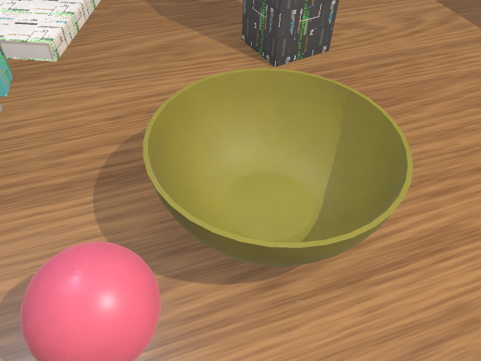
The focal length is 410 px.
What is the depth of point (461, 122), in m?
0.381
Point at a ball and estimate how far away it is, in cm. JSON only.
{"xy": [91, 305], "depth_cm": 17.7}
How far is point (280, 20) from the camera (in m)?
0.402
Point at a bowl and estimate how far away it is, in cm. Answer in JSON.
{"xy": [276, 165], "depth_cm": 32.5}
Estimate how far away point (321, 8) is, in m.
0.420
